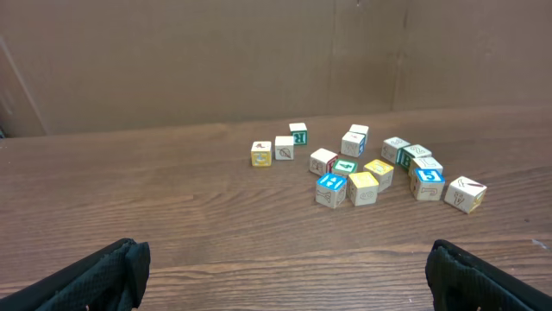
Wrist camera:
**Could you tell me the width of the scatter seen at column 330, row 183?
A) 2.4 centimeters
B) 3.8 centimeters
C) 1.5 centimeters
D) 0.9 centimeters**
B

**How far from the camera would you say the scatter seen at column 330, row 183 is?
A) 67.8 centimeters
B) 35.7 centimeters
C) 18.8 centimeters**
B

